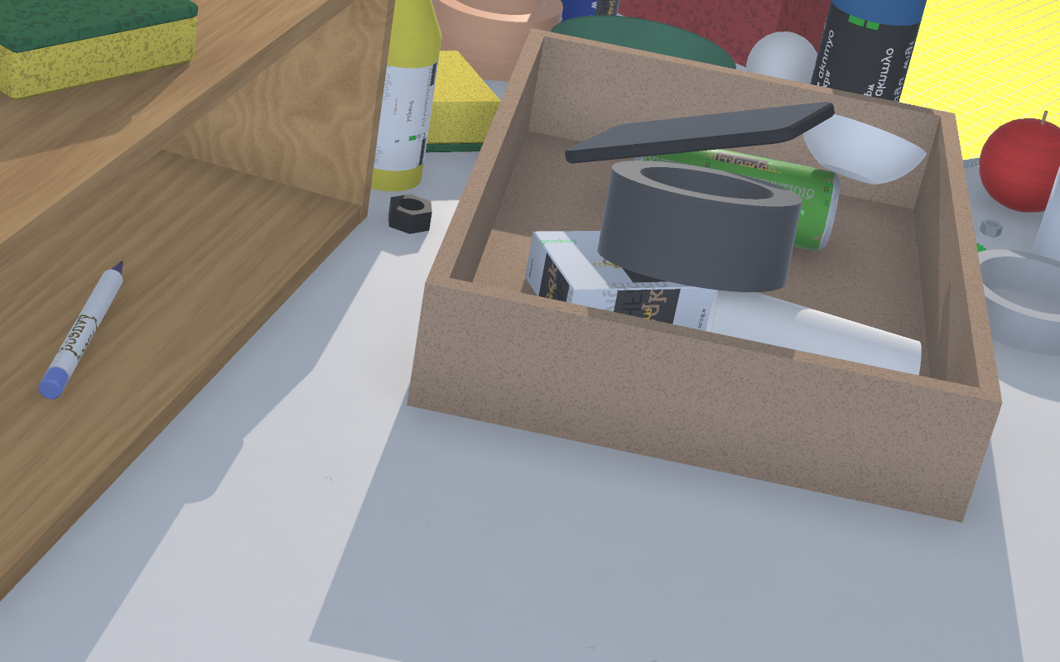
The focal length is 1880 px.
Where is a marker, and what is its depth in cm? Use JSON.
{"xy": [81, 333], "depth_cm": 96.9}
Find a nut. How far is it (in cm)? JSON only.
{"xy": [990, 228], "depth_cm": 131.5}
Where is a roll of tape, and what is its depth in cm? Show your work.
Position in the image: (699, 226)
Endpoints: (605, 209), (793, 244)
Span in the image = sqrt((793 - 605)^2 + (244 - 209)^2) = 191 px
Actual span ≈ 10.5 cm
Distance = focal length * actual span / span in the image = 1880 * 10.5 / 191 = 103.4 cm
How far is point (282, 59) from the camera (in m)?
1.15
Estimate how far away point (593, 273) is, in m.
1.09
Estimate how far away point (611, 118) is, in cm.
132.9
